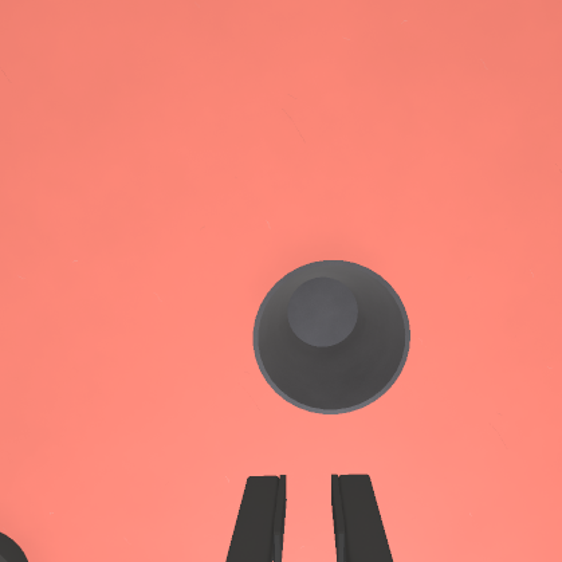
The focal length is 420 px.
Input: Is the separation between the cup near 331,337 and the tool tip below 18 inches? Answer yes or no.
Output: Yes
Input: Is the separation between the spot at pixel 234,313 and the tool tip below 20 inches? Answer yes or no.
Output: Yes
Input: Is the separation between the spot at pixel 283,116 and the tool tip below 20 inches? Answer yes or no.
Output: Yes
